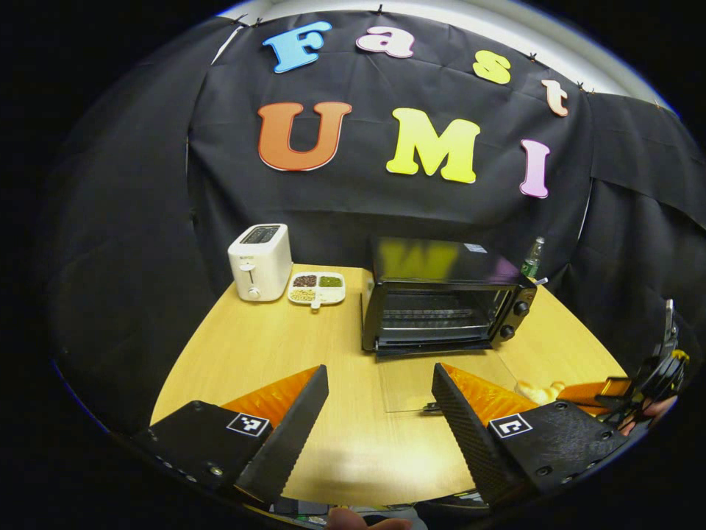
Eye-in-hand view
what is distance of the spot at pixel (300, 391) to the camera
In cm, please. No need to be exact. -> About 11 cm
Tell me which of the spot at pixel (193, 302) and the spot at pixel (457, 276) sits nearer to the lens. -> The spot at pixel (457, 276)
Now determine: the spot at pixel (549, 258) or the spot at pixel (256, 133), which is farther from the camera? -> The spot at pixel (549, 258)
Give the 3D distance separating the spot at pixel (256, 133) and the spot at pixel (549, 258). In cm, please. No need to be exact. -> About 139 cm
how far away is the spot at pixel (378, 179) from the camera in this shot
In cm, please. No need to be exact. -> About 76 cm
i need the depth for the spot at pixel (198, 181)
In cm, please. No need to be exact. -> About 63 cm
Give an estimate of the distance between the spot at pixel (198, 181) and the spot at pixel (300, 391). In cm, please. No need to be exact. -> About 84 cm
